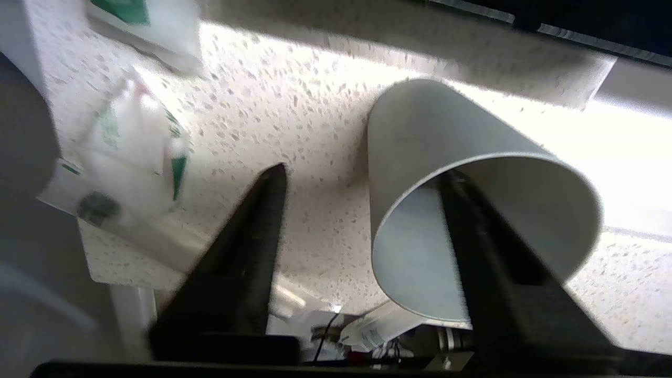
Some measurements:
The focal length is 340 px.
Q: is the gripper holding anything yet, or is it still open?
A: The gripper is open with one finger at the cup's mouth, and it doesn't look like it has gripped anything yet.
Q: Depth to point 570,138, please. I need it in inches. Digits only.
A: 8.8
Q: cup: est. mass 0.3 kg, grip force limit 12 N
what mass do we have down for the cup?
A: The cup's estimated mass is 0.3 kg.
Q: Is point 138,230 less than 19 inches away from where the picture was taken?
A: yes
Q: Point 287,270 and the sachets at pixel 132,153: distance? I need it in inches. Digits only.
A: 5.7
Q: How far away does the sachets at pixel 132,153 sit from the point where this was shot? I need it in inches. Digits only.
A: 7.2
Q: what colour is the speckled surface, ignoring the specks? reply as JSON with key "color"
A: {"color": "white"}
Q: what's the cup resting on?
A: The cup is on the speckled countertop.
